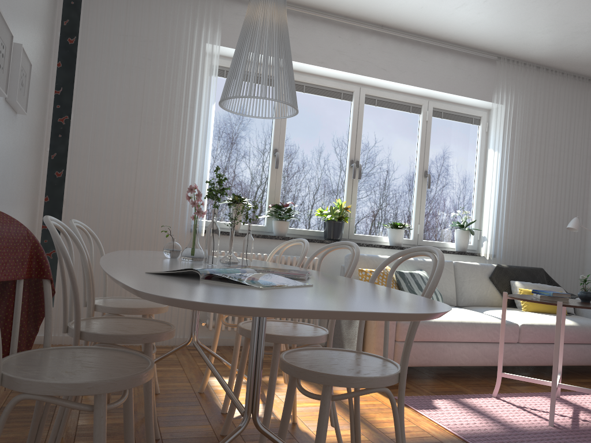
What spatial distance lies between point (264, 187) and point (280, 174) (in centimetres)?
19

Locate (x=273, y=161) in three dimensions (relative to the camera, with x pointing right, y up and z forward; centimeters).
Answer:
(-19, 62, 458)

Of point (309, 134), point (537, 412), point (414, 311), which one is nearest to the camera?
point (414, 311)

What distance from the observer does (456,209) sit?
528 cm

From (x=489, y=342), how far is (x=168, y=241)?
2.53 m

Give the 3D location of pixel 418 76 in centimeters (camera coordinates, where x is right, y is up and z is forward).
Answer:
(116, 145, 482)

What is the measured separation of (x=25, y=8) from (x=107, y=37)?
1217mm

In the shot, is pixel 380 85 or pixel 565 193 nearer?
pixel 380 85

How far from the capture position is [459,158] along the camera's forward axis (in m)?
5.29

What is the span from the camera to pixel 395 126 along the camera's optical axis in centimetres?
503

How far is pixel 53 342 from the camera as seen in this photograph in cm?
371

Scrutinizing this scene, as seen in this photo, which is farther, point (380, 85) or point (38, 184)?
point (380, 85)

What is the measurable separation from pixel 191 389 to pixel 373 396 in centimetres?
109

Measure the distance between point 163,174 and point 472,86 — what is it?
312 centimetres

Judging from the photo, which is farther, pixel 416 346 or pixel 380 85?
pixel 380 85

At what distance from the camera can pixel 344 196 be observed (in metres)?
4.85

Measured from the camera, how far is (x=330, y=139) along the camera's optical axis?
4.80 m

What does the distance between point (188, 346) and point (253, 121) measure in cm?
201

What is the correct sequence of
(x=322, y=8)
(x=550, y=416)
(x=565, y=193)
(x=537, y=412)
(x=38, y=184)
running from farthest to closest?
(x=565, y=193) → (x=322, y=8) → (x=38, y=184) → (x=537, y=412) → (x=550, y=416)

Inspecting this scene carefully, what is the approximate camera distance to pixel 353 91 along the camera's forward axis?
485cm

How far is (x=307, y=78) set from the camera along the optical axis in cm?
468

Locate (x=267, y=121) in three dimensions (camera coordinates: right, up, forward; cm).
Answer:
(-25, 98, 459)

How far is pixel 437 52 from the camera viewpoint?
4887 millimetres
